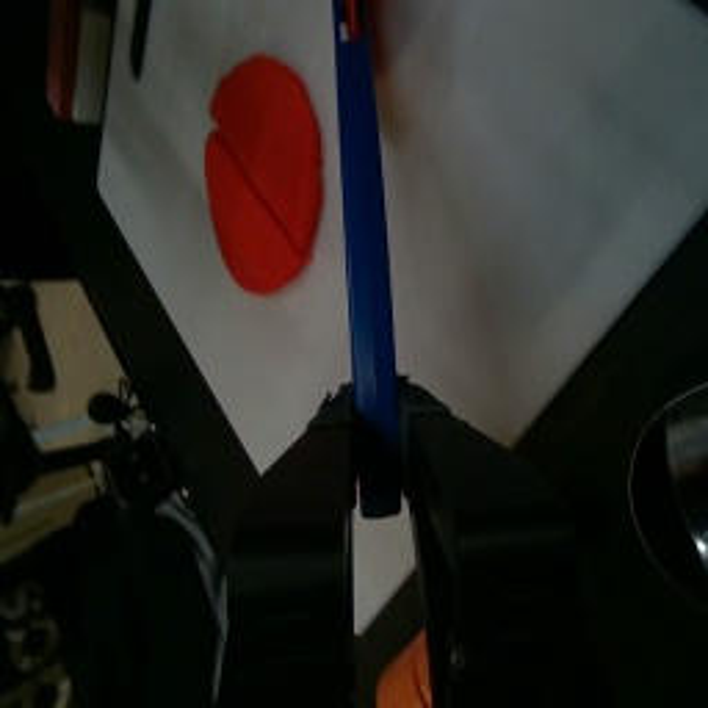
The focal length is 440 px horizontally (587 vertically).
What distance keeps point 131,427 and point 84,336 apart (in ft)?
6.054

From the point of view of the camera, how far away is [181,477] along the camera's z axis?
391 mm

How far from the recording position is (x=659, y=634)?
0.168m

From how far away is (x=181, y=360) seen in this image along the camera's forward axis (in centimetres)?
36.3

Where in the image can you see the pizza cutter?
(363, 250)

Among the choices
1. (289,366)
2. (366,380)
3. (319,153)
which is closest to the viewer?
(366,380)

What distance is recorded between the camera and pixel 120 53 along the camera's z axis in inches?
14.09

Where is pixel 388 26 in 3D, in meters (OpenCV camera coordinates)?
(0.015, -0.116, 0.206)

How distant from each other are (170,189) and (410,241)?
0.218 metres

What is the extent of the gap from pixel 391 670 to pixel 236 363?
180mm

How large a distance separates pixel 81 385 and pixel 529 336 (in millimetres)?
2325

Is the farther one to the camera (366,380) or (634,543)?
(634,543)

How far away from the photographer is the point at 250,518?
78 millimetres

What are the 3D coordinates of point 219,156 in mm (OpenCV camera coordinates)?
(-86, -92, 271)

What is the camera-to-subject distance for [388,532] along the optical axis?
0.808 ft

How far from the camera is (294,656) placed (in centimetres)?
6.9

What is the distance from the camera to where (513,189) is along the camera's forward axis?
18.1cm
